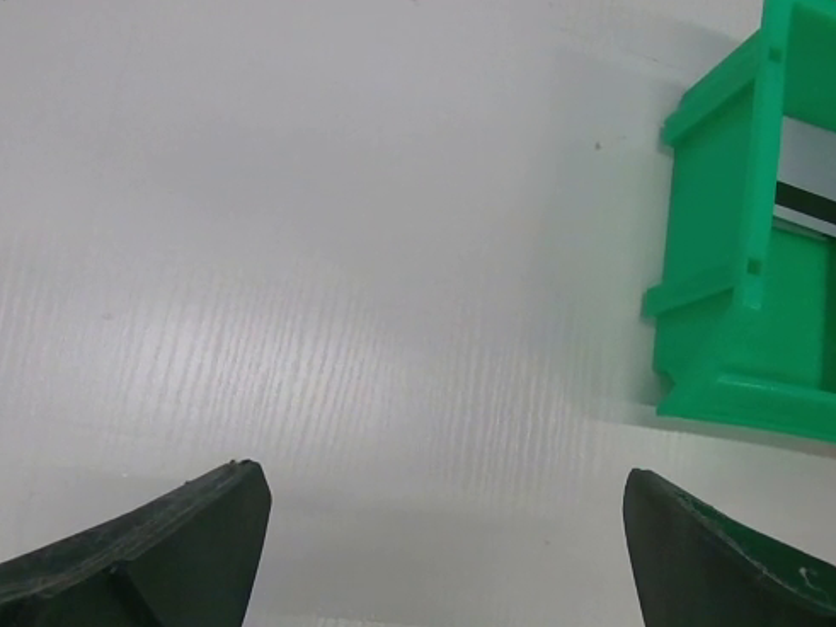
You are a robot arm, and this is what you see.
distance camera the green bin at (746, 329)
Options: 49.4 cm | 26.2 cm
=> 26.2 cm
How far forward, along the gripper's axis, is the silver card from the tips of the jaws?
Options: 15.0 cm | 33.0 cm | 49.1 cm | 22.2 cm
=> 22.2 cm
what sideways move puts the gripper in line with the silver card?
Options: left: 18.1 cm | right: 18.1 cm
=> right: 18.1 cm
